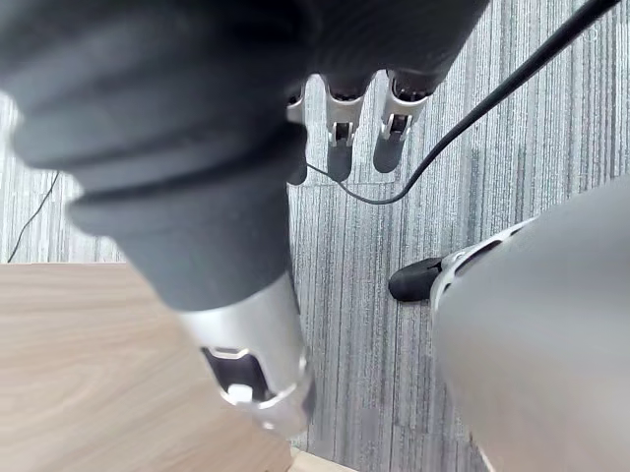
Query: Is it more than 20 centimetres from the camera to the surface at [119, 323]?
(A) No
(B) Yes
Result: B
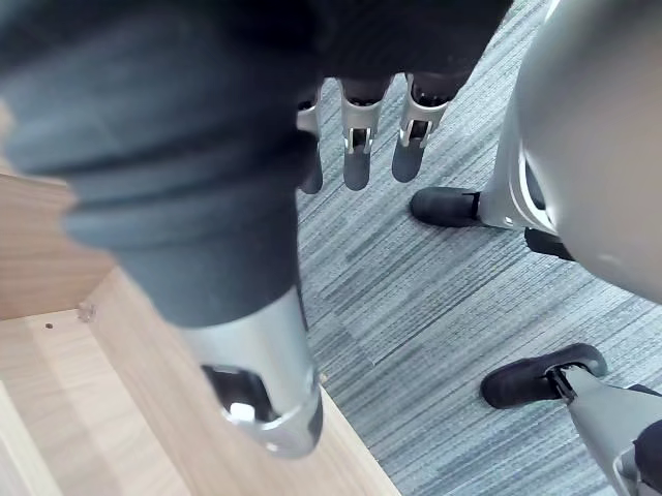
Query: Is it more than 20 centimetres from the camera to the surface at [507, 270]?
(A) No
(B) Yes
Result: B
